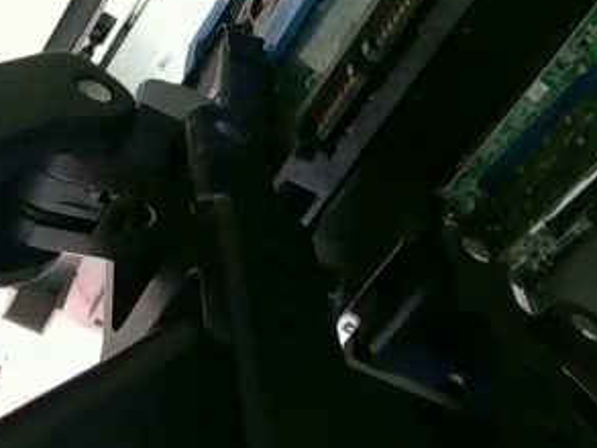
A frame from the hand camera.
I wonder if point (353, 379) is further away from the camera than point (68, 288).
No.
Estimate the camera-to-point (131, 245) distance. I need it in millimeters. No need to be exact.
111 mm.
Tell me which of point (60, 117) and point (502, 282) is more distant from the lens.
Point (502, 282).
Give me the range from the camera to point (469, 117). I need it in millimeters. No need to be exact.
127 mm.
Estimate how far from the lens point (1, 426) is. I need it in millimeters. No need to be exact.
67 mm.
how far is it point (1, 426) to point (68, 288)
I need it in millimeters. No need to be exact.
542 mm.
